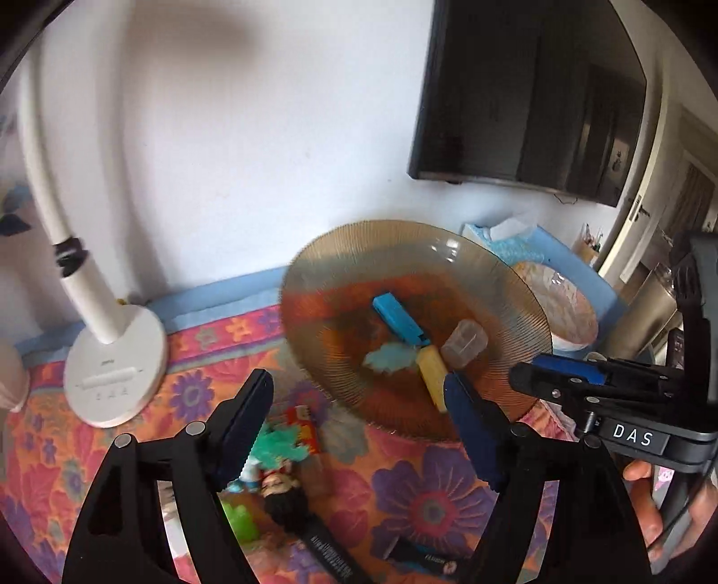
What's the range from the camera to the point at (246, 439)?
approx. 7.9 centimeters
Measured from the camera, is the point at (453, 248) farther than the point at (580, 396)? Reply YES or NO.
YES
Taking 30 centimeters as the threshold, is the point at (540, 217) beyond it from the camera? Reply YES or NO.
YES
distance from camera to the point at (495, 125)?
approx. 23.3 centimeters
